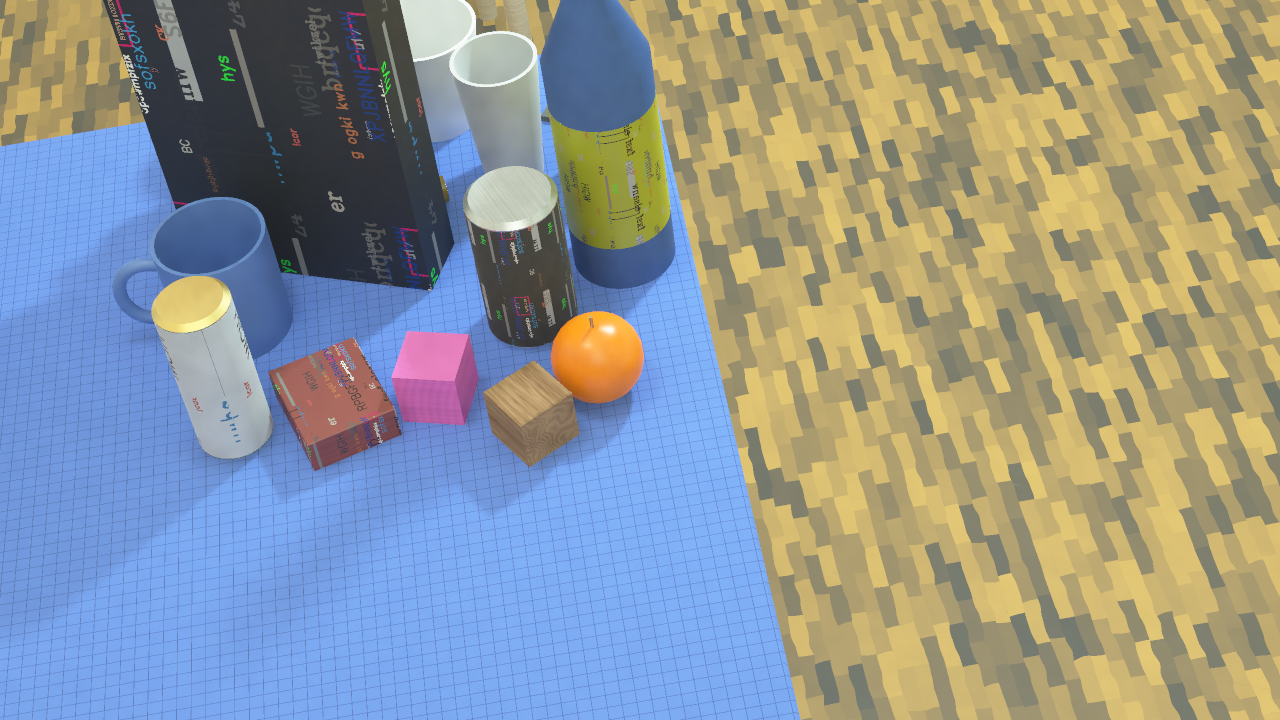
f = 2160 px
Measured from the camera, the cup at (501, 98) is 1.59 m away.
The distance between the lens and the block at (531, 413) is 1.45 m.
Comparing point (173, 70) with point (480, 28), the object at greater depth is point (480, 28).
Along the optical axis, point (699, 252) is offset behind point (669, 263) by 1.22 m.
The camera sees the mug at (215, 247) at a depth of 1.59 m.
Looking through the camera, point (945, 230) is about 2.80 m away.
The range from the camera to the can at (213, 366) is 1.43 m.
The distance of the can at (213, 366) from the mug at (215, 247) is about 0.18 m.
